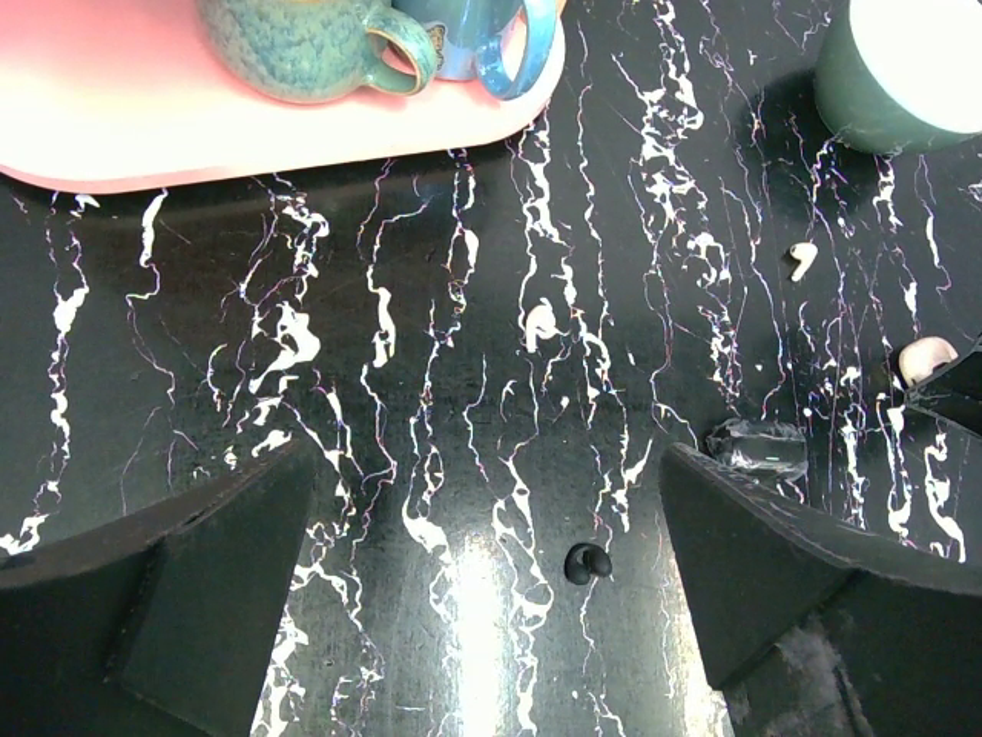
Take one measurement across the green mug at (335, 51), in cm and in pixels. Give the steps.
True span ≈ 12.4 cm
Opposite edges: (215, 51), (434, 51)
Span in pixels = 434 - 215 = 219 px
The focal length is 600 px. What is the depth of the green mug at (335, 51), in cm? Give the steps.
Distance from the camera = focal length × true span / span in pixels = 600 × 12.4 / 219 = 34.0 cm
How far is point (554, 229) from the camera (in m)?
0.425
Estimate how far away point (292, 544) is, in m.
0.132
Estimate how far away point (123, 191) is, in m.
0.346
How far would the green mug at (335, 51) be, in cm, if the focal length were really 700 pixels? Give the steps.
Distance from the camera = focal length × true span / span in pixels = 700 × 12.4 / 219 = 39.6 cm
